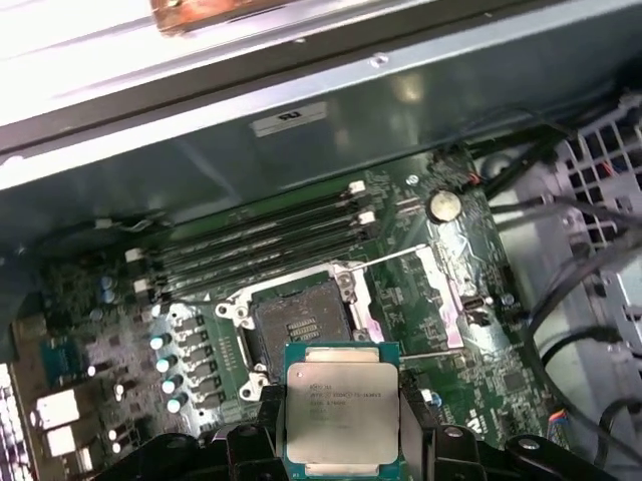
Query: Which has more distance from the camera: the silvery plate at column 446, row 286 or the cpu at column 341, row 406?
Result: The silvery plate.
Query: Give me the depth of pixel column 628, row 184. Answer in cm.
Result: Approximately 22.8 centimeters.
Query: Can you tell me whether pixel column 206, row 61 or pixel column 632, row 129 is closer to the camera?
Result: Pixel column 632, row 129.
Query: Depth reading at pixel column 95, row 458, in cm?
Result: Approximately 24.4 centimeters.
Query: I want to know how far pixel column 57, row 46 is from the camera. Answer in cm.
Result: Approximately 29.4 centimeters.
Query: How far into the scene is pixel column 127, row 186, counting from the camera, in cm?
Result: Approximately 17.2 centimeters.
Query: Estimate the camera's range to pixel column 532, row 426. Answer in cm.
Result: Approximately 25.6 centimeters.
